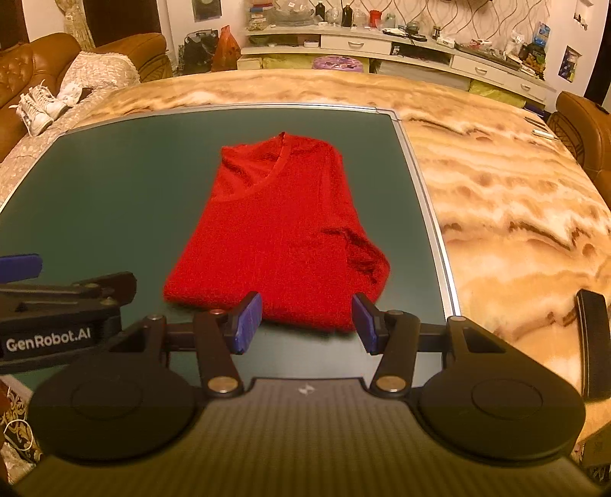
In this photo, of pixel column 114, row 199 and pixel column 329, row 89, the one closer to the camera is pixel column 114, row 199.
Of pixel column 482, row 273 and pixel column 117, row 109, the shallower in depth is pixel column 482, row 273.
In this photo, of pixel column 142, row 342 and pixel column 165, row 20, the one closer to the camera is pixel column 142, row 342.
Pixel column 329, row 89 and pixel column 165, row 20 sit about 210 cm from each other.
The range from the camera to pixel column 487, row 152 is 46 cm.
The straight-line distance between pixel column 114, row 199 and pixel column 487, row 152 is 65 cm.
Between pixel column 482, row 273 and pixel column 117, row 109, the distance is 88 cm.
